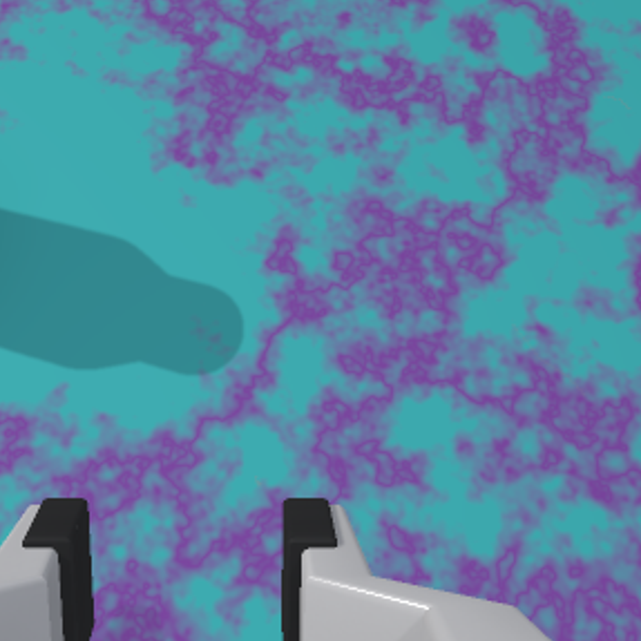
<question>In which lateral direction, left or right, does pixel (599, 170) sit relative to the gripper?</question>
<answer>right</answer>
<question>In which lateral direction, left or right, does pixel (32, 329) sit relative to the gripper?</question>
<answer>left</answer>
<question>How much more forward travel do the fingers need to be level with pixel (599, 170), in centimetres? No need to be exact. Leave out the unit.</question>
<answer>19</answer>
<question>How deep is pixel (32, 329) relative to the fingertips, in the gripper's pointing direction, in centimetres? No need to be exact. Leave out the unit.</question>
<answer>15</answer>
